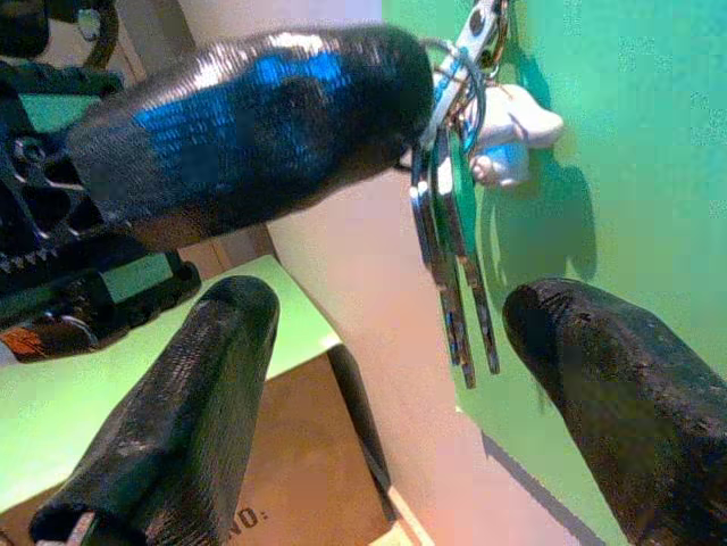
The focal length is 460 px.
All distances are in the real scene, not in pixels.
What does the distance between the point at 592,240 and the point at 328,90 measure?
0.147 m

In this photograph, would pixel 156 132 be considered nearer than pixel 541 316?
Yes

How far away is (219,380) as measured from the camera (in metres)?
0.068

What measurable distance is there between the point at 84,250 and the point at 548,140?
0.473 ft

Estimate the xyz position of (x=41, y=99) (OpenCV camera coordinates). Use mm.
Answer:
(-64, -33, 91)

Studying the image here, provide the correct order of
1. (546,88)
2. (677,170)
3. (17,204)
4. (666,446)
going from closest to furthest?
(666,446) < (17,204) < (677,170) < (546,88)

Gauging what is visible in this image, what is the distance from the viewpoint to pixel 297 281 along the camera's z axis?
3.065 feet

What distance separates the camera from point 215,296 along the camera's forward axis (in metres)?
0.092

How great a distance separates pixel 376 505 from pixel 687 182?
920 millimetres

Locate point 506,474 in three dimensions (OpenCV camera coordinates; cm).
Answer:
(11.2, 16.2, 35.8)

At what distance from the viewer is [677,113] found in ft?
0.429

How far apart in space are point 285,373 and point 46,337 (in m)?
0.642

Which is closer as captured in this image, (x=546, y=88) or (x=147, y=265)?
(x=147, y=265)

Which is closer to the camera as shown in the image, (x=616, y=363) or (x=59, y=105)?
(x=616, y=363)

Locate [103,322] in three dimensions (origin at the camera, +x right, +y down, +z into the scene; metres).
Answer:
(-0.055, 0.012, 0.098)

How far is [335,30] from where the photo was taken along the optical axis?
63mm

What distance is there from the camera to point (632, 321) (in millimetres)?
74

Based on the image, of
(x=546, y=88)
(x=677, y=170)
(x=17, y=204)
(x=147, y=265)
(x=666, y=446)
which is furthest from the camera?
(x=546, y=88)

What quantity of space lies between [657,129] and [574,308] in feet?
0.295

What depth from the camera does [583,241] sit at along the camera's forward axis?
0.179 meters

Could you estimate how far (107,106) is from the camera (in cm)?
7.1

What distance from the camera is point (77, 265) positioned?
94 mm

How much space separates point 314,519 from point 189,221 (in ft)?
3.018
